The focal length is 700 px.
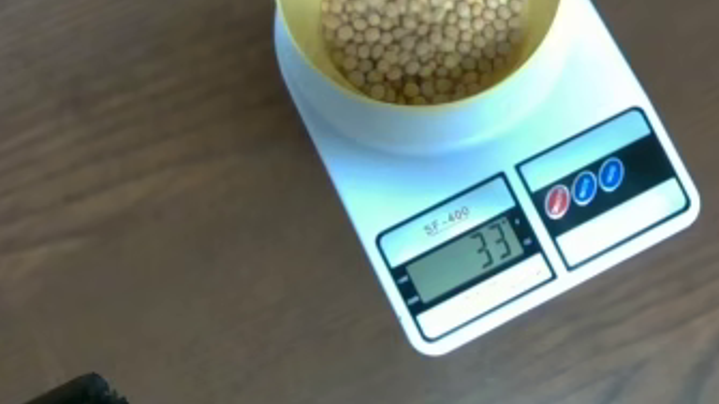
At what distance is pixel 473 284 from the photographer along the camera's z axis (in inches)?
12.47

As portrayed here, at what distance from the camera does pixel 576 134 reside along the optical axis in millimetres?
318

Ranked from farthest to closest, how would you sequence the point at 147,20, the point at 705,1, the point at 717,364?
the point at 147,20
the point at 705,1
the point at 717,364

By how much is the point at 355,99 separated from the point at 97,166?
0.163 m

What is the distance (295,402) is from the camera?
0.335m

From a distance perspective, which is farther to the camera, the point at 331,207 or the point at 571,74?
the point at 331,207

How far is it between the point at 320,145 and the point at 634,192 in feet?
0.486

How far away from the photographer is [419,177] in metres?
0.324

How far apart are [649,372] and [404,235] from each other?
0.431 ft

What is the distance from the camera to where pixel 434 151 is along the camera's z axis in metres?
0.307

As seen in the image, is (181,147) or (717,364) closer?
(717,364)

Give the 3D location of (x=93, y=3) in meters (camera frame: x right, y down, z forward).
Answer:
(-0.140, -0.107, 0.394)

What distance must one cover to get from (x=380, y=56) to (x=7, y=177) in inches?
8.09

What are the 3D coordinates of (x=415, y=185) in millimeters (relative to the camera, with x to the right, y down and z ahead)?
(27, -8, 324)

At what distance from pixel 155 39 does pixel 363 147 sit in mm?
137

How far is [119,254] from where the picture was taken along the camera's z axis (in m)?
0.363

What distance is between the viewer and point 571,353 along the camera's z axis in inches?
12.57

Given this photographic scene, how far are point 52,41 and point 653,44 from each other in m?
0.317

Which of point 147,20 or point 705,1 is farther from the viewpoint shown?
point 147,20

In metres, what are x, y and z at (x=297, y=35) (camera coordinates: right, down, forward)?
(-0.024, -0.068, 0.288)

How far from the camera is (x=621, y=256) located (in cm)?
31.1

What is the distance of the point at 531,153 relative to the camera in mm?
319

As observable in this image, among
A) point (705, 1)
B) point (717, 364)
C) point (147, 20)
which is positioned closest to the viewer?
point (717, 364)
